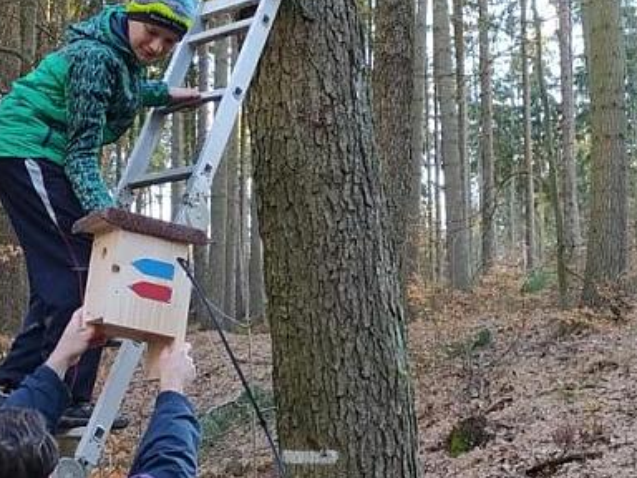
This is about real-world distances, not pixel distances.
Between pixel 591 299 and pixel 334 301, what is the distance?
9.25 meters

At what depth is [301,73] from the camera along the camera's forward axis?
10.8 feet

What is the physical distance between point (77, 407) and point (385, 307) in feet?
3.83

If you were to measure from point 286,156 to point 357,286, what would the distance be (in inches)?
20.0

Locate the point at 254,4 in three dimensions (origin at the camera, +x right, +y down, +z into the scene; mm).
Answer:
(-225, -825, 3343)

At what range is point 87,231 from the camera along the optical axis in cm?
295

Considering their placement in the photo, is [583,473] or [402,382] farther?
[583,473]

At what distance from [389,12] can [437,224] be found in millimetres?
12290

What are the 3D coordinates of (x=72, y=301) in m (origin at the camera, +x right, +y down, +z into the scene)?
(-0.89, 0.22, 3.38)

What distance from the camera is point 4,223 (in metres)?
12.0

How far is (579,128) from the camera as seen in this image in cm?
3430

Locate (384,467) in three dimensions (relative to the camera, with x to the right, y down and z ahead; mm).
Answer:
(221, 773, 3202)

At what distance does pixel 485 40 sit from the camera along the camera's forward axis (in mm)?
23824

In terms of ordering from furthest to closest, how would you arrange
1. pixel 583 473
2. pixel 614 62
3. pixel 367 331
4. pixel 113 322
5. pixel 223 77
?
pixel 223 77
pixel 614 62
pixel 583 473
pixel 367 331
pixel 113 322

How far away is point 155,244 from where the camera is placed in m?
2.84

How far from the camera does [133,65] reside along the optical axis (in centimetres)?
355

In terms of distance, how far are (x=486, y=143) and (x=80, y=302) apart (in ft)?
65.2

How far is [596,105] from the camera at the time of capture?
38.4ft

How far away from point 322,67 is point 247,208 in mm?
23138

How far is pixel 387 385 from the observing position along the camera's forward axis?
3239 millimetres

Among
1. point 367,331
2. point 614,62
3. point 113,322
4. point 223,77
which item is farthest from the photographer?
point 223,77

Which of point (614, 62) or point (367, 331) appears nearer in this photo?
point (367, 331)

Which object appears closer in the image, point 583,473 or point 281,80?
point 281,80
